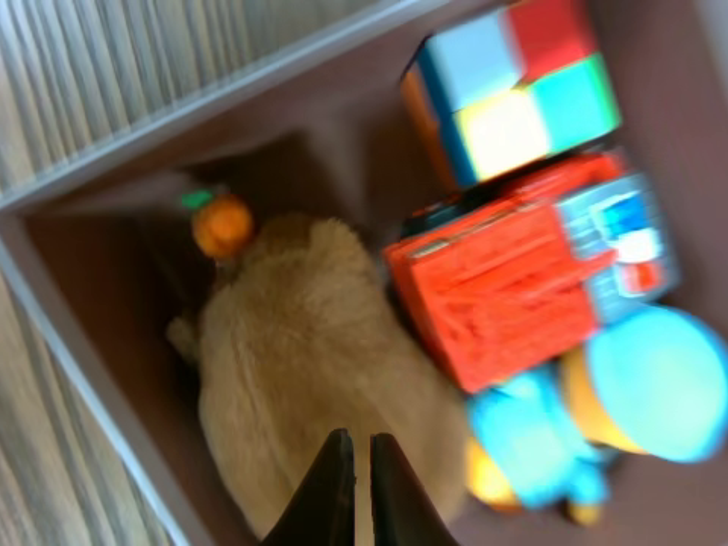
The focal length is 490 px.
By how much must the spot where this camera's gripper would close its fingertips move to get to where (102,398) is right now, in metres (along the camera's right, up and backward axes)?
(-0.064, 0.004, -0.024)

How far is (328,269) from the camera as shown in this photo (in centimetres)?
15.3

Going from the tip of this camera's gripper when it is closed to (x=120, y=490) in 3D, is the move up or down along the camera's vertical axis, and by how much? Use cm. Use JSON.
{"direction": "down", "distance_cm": 5.9}

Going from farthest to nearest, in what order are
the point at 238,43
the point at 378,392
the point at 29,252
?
1. the point at 238,43
2. the point at 378,392
3. the point at 29,252

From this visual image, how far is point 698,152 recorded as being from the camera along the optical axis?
16.3 centimetres

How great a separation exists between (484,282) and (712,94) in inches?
3.66

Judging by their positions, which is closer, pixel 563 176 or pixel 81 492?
pixel 563 176

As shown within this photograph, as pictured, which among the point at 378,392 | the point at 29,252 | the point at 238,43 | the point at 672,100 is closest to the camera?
the point at 29,252

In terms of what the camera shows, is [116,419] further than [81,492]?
No

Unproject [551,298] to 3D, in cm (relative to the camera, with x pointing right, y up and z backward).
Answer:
(6.0, -0.8, -15.7)

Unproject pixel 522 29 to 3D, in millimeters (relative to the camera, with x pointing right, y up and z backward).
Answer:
(50, 76, -152)

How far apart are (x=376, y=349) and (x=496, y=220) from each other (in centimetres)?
5.5

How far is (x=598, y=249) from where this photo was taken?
15.5 centimetres

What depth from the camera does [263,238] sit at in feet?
0.53

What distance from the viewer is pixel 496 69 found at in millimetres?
153

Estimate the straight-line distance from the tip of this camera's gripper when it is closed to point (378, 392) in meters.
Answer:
0.05

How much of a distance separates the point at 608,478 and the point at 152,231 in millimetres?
204

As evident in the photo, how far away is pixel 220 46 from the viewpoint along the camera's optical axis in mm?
195

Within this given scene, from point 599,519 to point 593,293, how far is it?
0.290ft

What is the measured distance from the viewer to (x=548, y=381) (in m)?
0.18

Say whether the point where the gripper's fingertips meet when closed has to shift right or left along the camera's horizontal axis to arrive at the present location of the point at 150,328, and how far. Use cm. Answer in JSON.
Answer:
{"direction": "left", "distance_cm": 7.0}

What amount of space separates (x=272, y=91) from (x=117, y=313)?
3.07 inches

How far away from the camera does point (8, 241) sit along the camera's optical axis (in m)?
0.12

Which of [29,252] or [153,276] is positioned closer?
[29,252]

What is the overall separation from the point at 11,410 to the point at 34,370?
0.063ft

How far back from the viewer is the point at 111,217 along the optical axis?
17.7cm

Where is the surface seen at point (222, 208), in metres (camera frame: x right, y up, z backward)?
(-0.045, 0.021, -0.159)
